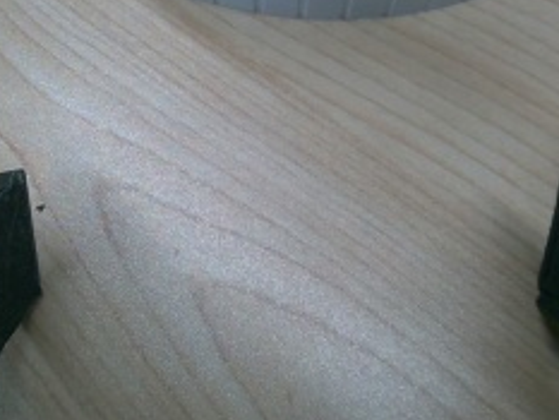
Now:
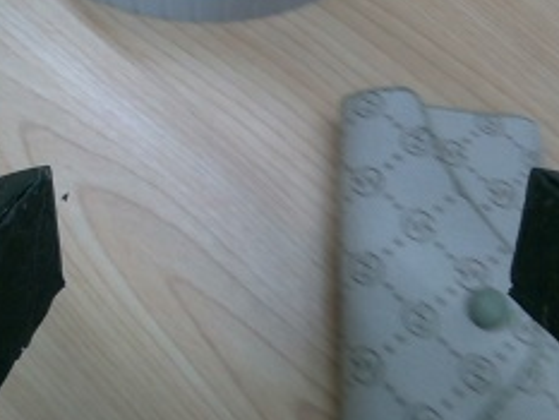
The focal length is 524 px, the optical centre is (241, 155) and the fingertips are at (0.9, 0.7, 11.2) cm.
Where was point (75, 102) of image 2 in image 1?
[174, 142]
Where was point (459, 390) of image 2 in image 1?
out of view
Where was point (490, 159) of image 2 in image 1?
out of view
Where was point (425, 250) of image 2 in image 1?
out of view
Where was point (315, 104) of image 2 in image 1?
[551, 126]
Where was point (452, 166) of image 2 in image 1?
out of view
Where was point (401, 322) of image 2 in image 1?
out of view
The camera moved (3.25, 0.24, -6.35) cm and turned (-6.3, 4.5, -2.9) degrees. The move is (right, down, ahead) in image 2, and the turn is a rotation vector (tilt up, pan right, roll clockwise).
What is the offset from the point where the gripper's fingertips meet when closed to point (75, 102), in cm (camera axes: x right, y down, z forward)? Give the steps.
Same point in image 1: (174, 142)
Lens distortion: small
With the camera's turn undone = (174, 142) rotated by (6.3, -4.5, 2.9) degrees = (133, 79)
Parallax in x = 133 − 75 = 58 px
Pixels from centre = 133 − 241 = -108 px
Depth = (focal length × move right − pixels from centre × move ahead) / parallax = (524 × 3.25 − (-108) × (-6.35)) / 58 = (1703 − 685.8) / 58 = 1017.2 / 58 = 17.5 cm
Right of the camera = (x − centre x) × depth / focal length = (75 − 241) × 17.5 / 524 = -5.5 cm
Down from the camera = (y − centre y) × depth / focal length = (102 − 155) × 17.5 / 524 = -1.8 cm
Offset = (right, down, depth) − fingertips = (-5.5, -1.8, 17.5) − (0.9, 0.7, 11.2) = (-6.4, -2.5, 6.3) cm
Is that point where the fingertips would close? no
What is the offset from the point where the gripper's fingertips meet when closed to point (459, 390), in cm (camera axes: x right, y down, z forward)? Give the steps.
Same point in image 1: out of view, so can't triangulate
Depth by eye ≈ 12.3 cm
Right of the camera = (x − centre x) × depth / focal length = (459 − 241) × 12.3 / 524 = 5.1 cm
Down from the camera = (y − centre y) × depth / focal length = (390 − 155) × 12.3 / 524 = 5.5 cm
Offset = (right, down, depth) − fingertips = (5.1, 5.5, 12.3) − (0.9, 0.7, 11.2) = (4.2, 4.8, 1.1) cm
Is that point where the fingertips would close? no
